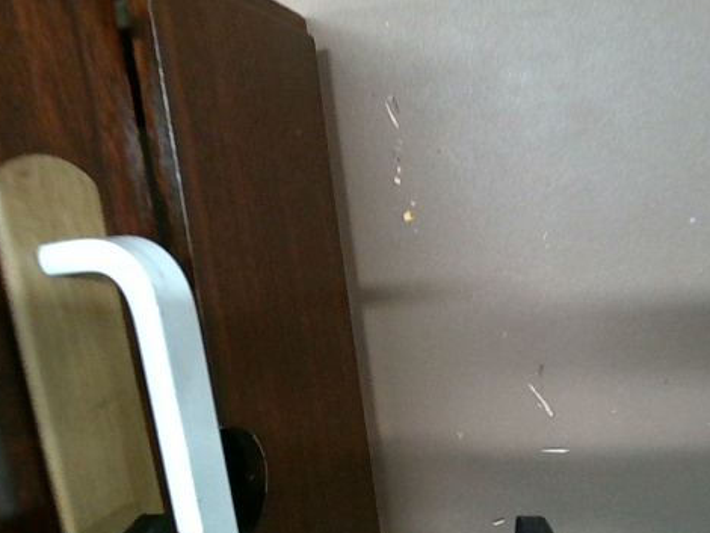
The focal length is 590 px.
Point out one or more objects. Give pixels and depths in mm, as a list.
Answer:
- white bar handle [172, 393]: 129 mm

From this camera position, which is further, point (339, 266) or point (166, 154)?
point (339, 266)

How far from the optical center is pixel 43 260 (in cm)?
13.8

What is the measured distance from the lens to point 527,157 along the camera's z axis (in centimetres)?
24.0

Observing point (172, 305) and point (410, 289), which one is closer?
point (172, 305)

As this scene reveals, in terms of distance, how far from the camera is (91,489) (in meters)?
0.141

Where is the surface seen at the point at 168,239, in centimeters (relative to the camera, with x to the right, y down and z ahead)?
(-5.6, -0.8, 17.9)

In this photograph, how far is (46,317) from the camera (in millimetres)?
138

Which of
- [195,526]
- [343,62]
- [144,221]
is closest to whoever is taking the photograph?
[195,526]

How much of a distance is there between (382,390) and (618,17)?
186 mm

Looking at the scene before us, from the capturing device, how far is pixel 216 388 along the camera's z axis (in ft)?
0.598

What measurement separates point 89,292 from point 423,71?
168 millimetres

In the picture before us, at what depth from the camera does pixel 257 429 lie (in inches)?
7.82

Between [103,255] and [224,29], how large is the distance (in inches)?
4.24

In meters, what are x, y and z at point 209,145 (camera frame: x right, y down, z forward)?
(-0.046, -0.038, 0.192)

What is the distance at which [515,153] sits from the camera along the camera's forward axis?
0.242 meters

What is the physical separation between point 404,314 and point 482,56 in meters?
0.116

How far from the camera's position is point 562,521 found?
0.826 ft
